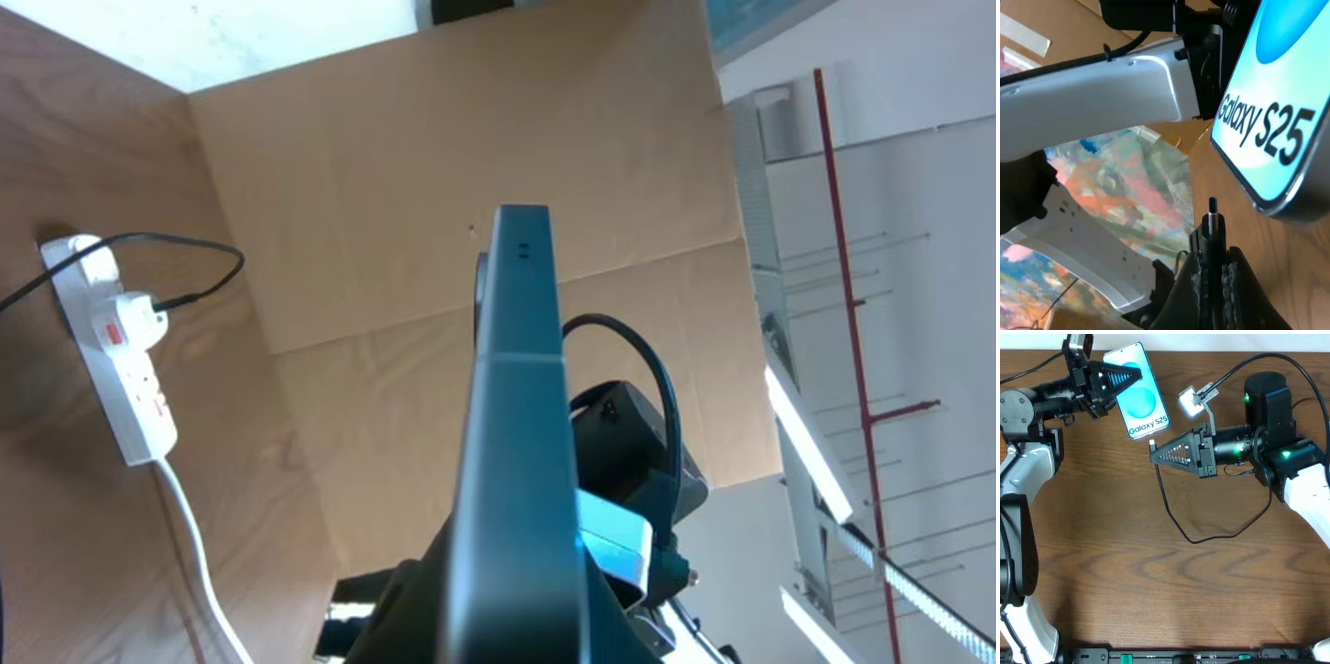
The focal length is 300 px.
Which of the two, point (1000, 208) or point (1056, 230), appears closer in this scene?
point (1000, 208)

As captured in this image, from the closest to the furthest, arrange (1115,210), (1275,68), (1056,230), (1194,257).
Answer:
(1275,68) < (1194,257) < (1056,230) < (1115,210)

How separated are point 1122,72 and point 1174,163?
2.612ft

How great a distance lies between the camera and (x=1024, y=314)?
1520 millimetres

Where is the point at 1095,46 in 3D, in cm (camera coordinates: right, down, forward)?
(-17.6, -30.8, 79.8)

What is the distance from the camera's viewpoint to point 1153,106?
0.771 ft

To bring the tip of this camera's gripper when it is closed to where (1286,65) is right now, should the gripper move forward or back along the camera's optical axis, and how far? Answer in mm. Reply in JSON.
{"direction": "back", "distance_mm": 39}

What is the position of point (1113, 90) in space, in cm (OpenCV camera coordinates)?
(-3.7, -5.5, 22.8)

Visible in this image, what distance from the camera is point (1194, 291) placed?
0.229 feet

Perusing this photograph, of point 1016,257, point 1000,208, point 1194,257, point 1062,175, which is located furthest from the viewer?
point 1016,257

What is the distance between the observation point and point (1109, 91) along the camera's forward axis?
0.749ft

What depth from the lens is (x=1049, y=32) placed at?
0.784m

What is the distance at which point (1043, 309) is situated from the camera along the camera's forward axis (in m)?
1.498

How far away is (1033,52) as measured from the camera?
2.681 ft

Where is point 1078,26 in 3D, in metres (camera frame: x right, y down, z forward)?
(-0.212, -0.345, 0.770)

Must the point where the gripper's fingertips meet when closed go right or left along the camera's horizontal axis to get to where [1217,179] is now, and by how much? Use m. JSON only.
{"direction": "right", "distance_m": 0.116}

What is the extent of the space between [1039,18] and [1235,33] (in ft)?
2.371

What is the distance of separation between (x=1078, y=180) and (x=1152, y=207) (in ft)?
0.901

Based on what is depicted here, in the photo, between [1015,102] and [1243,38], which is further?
[1015,102]

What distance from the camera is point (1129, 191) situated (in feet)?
3.552

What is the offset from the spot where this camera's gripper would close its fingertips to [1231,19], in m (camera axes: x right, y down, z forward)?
(0.031, -0.130, 0.097)

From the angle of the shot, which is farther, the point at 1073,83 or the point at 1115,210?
the point at 1115,210

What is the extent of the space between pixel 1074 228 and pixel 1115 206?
0.788m

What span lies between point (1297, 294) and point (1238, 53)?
333 mm

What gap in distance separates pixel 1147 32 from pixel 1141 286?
0.306m

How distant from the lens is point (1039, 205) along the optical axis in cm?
31.2

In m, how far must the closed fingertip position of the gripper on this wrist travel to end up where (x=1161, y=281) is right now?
0.355
